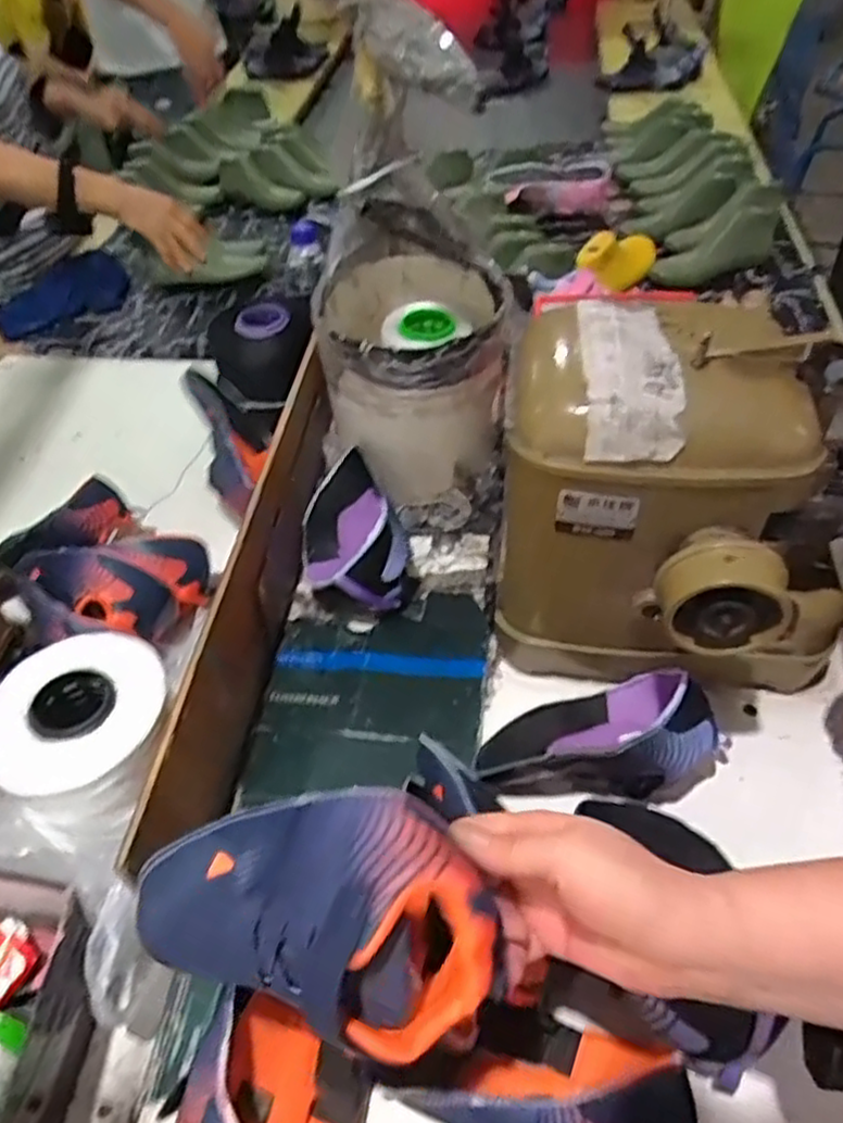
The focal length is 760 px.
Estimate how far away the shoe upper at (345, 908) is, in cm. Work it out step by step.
Edges: (136, 928), (507, 928)
Real size ≈ 17.5 cm
Apparent size = 507 - 136 = 371 px
Distance = focal length · real size / apparent size = 760 · 17.5 / 371 = 35.8 cm
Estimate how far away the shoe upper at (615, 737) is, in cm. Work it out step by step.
Edges: (480, 780), (711, 706)
Real size ≈ 19.5 cm
Apparent size = √((711 - 480)² + (780 - 706)²) = 243 px
Distance = focal length · real size / apparent size = 760 · 19.5 / 243 = 61.0 cm
